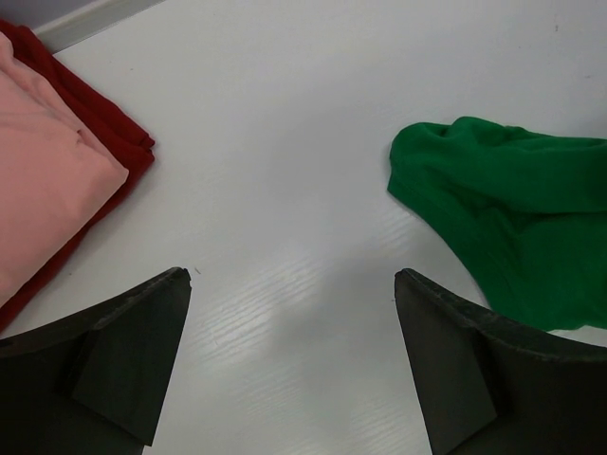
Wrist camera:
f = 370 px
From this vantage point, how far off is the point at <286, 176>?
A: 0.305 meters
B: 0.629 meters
A
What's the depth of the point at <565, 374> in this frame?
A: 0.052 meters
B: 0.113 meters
A
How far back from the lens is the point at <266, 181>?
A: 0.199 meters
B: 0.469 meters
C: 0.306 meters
C
